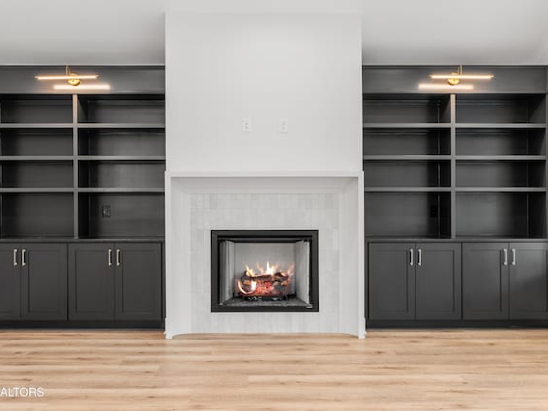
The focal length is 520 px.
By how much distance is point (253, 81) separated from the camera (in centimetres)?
449

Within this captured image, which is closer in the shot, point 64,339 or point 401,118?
point 64,339

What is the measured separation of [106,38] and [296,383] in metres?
3.53

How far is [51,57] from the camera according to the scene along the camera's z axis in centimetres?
506

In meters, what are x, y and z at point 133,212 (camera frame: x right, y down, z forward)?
(-1.42, 0.07, 5.20)

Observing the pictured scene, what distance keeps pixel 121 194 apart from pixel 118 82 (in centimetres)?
112

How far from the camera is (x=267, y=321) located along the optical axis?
4590mm

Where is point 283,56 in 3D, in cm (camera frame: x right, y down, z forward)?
(8, -130, 450)

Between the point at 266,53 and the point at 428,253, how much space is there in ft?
7.48

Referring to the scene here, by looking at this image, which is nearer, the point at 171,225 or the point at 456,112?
the point at 171,225

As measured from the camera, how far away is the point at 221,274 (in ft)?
15.3

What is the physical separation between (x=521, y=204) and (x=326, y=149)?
2241 millimetres

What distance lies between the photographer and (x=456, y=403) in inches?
114

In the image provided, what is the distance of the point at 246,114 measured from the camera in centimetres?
447

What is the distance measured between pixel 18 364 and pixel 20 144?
2.45 meters

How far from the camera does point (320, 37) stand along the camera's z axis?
452 cm

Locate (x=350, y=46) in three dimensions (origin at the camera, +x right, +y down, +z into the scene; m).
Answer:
(0.66, -1.38, 4.52)

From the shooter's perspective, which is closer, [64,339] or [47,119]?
[64,339]

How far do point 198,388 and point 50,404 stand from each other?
32.8 inches

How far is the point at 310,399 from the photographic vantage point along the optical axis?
116 inches

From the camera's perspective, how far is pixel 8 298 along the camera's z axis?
460cm
